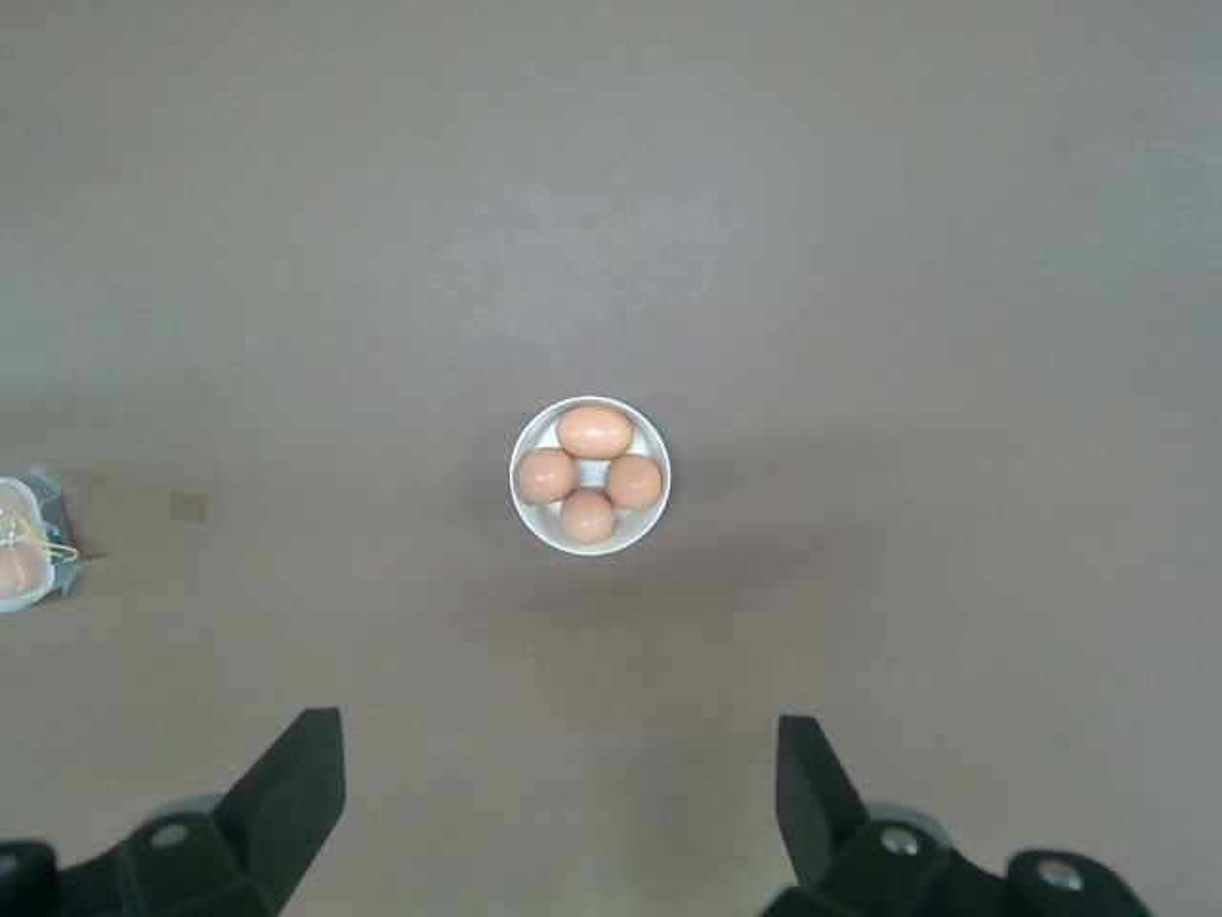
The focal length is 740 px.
the move from the white bowl at (541,520) to the egg at (592,430) in camera left/right, up/down, forward/back? In centimetres, please. Use signs: + is left and up and forward.
Answer: [-3.9, 6.7, -1.5]
Check this for me: is the egg narrower than 2 cm? Write 1 for yes and 0 for no.
Answer: 0
